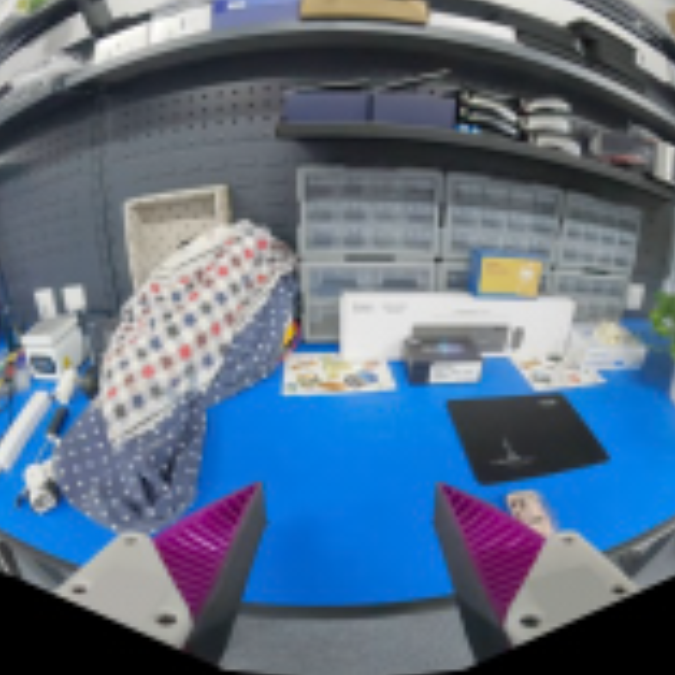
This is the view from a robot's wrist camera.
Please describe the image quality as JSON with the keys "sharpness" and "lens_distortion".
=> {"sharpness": "somewhat blurry", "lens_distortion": "strong wide-angle curvature"}
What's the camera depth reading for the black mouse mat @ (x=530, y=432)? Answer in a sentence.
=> Seen from the camera, the black mouse mat @ (x=530, y=432) lies at a depth of 0.567 m.
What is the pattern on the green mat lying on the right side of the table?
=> The mat is black, with a small pale design.
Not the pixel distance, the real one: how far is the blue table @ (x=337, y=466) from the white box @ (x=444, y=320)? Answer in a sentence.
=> Going straight from the blue table @ (x=337, y=466) to the white box @ (x=444, y=320) covers 0.387 m.
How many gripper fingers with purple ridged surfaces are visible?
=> There are two gripper fingers with purple ridged surfaces.
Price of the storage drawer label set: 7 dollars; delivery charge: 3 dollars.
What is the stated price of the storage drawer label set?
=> 7 dollars
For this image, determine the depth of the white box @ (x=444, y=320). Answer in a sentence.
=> The image puts the white box @ (x=444, y=320) at a depth of 0.751 m.
